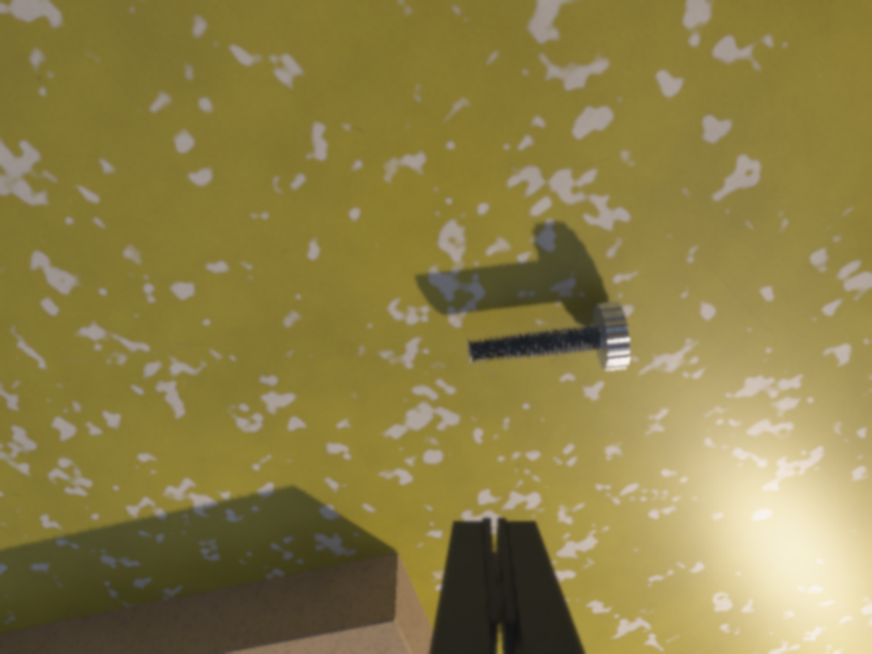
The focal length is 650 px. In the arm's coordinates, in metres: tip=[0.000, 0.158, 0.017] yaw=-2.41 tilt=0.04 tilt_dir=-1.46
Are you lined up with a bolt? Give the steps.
Bolt: at (574, 339)
Going straight down, the gripper lands at: (471, 350)
Offset right in the image ≈ 0.028 m
Offset up in the image ≈ 0.010 m
Image right, in the arm's axes = (cos(yaw), sin(yaw)) = (cos(-2.41), sin(-2.41)) = (-0.744, -0.668)
Image up, in the arm's axes = (-sin(yaw), cos(yaw)) = (0.668, -0.744)
Move = offset right × image right + offset up × image up = 0.028 × (-0.744, -0.668) + 0.010 × (0.668, -0.744) = (-0.014, -0.026) m
Goal = tip + move = (0.000, 0.158) + (-0.014, -0.026) = (-0.014, 0.132) m
Distance to move = √((-0.014)² + (-0.026)²) = 0.030 m
Lined up (within 0.02 m)? 0.030 ≥ 0.02, so no
